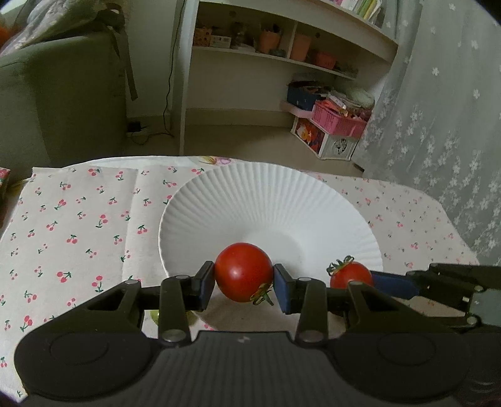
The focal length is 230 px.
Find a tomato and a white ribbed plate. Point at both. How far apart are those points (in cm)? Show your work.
Tomato: pixel (244, 269), depth ≈ 13.3 cm
White ribbed plate: pixel (275, 208), depth ≈ 26.3 cm
Difference in the image plane ≈ 5.3 cm
Depth difference = 26.3 - 13.3 = 13.0 cm
Total distance = √(difference in the image plane² + depth difference²) = √(5.3² + 13.0²) = 14.0 cm
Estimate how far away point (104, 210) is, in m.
0.236
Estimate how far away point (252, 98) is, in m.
1.185
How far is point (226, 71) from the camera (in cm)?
102.2
